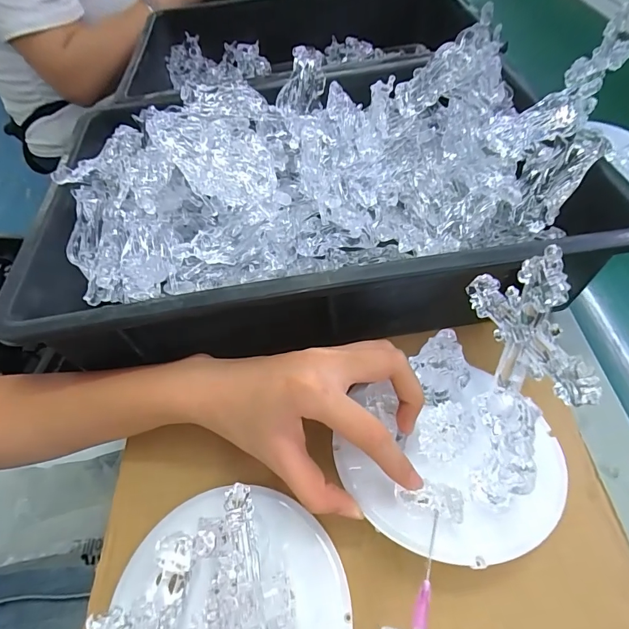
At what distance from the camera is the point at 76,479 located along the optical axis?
2.279ft

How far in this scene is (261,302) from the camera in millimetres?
234

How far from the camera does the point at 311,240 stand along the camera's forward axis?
331mm

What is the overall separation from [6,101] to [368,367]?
37.43 inches

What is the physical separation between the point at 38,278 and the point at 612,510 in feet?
1.340

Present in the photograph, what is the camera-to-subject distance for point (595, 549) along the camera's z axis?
217 millimetres

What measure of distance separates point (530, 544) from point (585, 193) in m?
0.224

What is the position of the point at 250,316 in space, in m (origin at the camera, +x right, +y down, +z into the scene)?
(-0.040, 0.001, 0.244)

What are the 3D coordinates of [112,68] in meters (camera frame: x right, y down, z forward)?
(-0.288, -0.349, 0.556)

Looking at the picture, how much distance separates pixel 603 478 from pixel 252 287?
0.248 meters

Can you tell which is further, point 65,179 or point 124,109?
point 124,109

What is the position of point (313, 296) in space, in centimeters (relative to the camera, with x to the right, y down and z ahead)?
(-0.1, -1.1, 23.3)

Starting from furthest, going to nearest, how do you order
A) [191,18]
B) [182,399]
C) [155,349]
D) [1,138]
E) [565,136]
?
[1,138] → [191,18] → [565,136] → [155,349] → [182,399]

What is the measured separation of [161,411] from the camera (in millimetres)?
232

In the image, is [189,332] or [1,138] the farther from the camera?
[1,138]

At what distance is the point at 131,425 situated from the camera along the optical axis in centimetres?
24.1

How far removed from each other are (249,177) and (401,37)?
46.0 cm

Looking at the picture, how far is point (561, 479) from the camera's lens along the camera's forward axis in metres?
0.221

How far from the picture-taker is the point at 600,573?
0.211 m

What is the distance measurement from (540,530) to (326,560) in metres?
0.114

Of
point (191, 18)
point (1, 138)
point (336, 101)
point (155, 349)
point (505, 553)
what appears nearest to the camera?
point (505, 553)

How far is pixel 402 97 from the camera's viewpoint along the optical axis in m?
0.354

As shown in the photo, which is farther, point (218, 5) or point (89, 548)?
point (218, 5)
